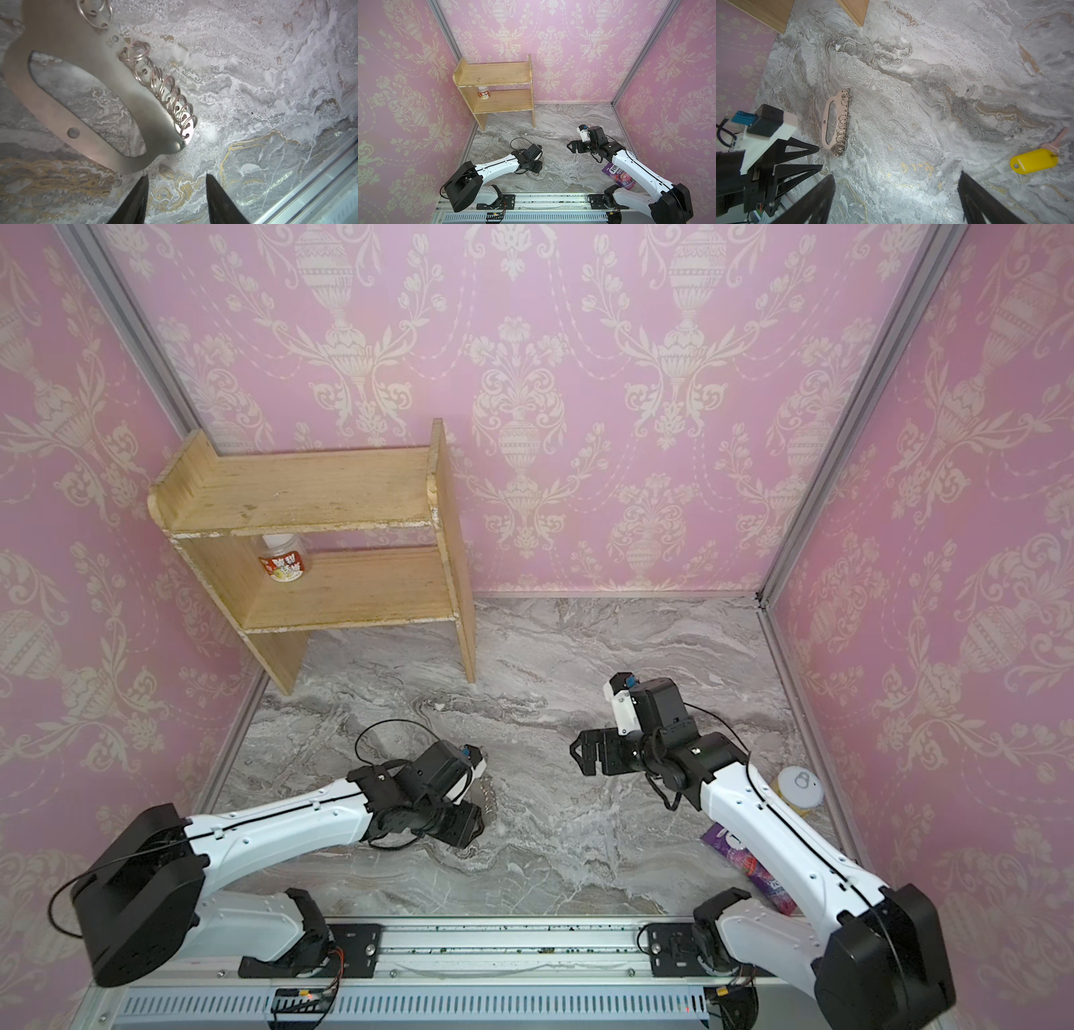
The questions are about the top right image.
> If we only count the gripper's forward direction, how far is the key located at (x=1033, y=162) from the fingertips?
About 5.3 centimeters.
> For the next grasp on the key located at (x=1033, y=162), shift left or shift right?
Right.
